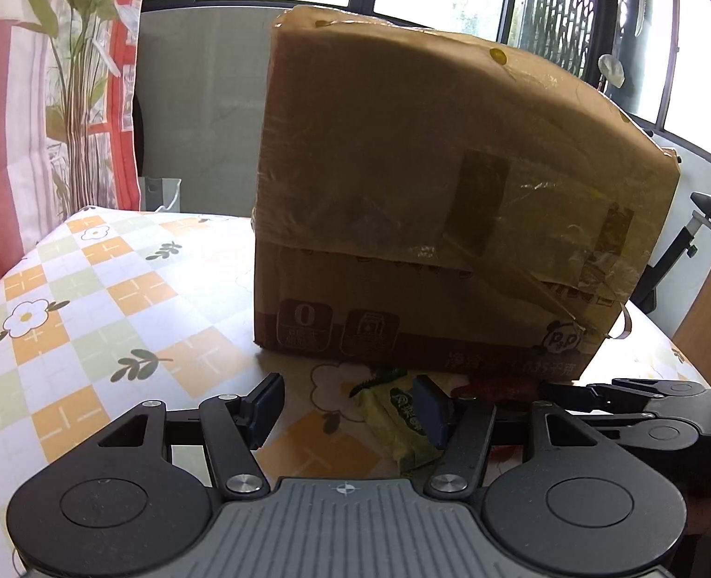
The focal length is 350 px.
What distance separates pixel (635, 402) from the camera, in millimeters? 170mm.
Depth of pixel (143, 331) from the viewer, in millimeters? 238mm.
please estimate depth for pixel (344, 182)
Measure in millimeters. 178mm.
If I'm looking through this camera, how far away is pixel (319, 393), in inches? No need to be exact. 9in.
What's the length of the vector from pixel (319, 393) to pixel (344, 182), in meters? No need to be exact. 0.14m.
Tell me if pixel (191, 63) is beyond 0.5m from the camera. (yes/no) Yes.
